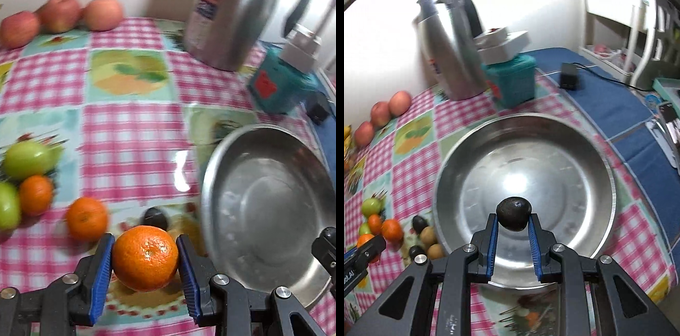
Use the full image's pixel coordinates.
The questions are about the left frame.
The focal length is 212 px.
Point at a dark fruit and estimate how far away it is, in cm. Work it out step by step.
Pixel: (155, 216)
Edge pixels: (143, 214), (168, 221)
Span in the image = sqrt((168 - 143)^2 + (221 - 214)^2) = 26 px
Real span: about 2.4 cm
Depth = focal length * real span / span in the image = 212 * 2.4 / 26 = 19.6 cm
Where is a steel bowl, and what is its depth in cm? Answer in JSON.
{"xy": [294, 161], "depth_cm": 24.5}
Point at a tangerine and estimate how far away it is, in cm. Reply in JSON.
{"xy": [145, 259], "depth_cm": 9.3}
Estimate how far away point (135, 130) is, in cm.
23.8
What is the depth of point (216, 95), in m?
0.27
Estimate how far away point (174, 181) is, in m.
0.22
